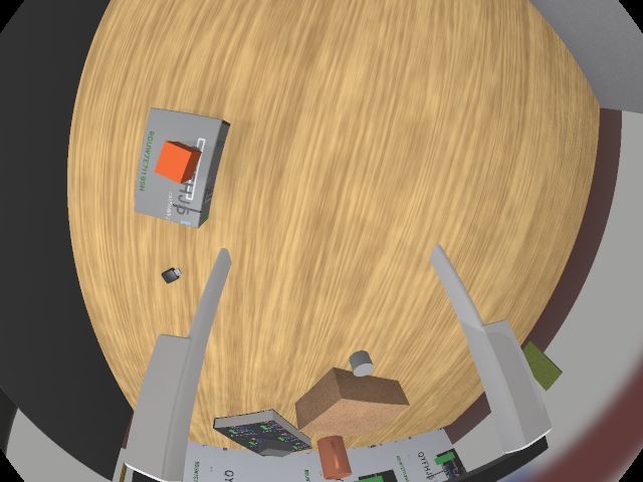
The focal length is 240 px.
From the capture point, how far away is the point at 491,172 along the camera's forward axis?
0.259 m

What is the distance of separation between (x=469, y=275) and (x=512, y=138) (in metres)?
0.222

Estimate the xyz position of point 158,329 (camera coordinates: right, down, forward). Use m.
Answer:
(-0.231, 0.126, 0.265)

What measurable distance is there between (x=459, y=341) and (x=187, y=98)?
56.0cm

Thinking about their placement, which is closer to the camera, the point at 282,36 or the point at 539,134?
the point at 282,36

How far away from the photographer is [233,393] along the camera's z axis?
33.4cm

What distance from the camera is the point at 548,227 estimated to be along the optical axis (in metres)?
0.324

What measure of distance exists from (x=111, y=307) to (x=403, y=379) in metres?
0.518

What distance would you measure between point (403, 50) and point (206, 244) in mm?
302

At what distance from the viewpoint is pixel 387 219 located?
0.849ft

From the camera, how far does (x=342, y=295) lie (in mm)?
287

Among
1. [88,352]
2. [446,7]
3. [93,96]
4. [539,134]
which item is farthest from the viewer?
[88,352]

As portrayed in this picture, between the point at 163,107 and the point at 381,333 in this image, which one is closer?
the point at 163,107

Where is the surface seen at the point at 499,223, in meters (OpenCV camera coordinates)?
(0.273, -0.027, 0.292)

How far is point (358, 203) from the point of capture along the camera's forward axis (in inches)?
9.70

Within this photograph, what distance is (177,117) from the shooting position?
6.16 inches

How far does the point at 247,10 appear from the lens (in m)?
0.150
